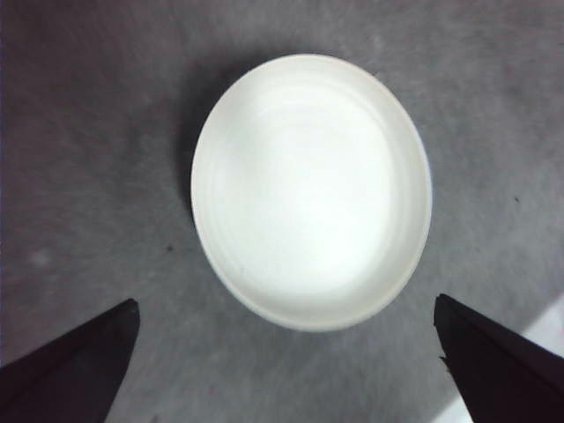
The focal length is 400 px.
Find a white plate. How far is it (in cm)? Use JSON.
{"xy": [311, 189], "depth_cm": 32.1}
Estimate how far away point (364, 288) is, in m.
0.330
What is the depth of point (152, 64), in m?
0.286
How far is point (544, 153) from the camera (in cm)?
43.3
